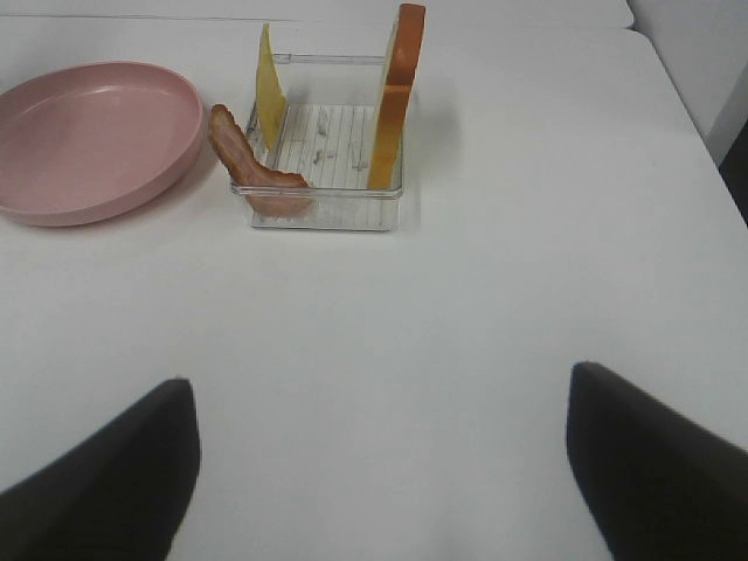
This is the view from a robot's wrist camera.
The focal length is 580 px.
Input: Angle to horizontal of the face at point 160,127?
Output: About 2 deg
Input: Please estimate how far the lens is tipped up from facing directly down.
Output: About 38 deg
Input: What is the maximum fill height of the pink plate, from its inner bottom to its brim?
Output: About 2.4 centimetres
